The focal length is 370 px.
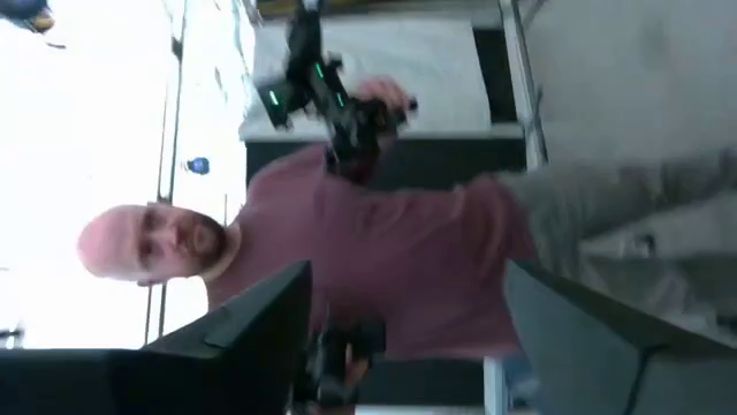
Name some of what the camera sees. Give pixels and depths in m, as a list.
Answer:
- person (347, 243): 0.622 m

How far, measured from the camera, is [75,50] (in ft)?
7.328

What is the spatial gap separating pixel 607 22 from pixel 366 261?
1.775 m

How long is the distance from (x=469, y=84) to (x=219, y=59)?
2033 millimetres

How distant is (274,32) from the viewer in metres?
2.493

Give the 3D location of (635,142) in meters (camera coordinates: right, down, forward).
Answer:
(1.118, -0.289, 1.535)

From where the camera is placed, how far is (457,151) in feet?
7.938

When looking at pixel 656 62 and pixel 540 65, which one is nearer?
pixel 656 62

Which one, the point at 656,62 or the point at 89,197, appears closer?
the point at 656,62

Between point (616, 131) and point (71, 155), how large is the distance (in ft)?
9.653

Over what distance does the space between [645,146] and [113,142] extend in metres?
2.939

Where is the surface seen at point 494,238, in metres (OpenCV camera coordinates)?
(0.212, 0.046, 0.625)

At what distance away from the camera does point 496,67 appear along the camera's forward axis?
248.9 cm

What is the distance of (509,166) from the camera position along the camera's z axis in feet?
7.882

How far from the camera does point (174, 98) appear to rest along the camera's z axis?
8.659ft

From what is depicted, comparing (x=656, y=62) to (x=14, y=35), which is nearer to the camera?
(x=656, y=62)

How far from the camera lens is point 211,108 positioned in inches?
117.68

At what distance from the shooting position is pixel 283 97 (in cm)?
57.9
